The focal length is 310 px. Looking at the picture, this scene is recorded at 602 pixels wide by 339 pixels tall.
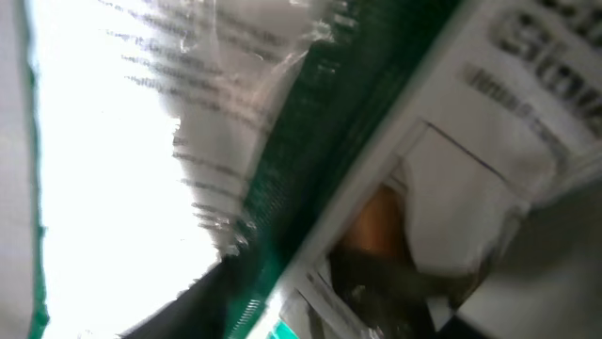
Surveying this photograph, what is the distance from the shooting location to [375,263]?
0.246ft

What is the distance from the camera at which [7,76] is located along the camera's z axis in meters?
0.096

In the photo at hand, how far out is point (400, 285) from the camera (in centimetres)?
7.5

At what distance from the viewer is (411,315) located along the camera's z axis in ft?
0.219

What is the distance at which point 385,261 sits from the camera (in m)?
0.075

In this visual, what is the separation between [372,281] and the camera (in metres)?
0.076

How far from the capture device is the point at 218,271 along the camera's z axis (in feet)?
0.274

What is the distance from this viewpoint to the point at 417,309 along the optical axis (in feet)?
0.217

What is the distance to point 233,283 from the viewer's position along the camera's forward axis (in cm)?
9.5

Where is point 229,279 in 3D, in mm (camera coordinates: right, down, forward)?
(-21, 32, 88)
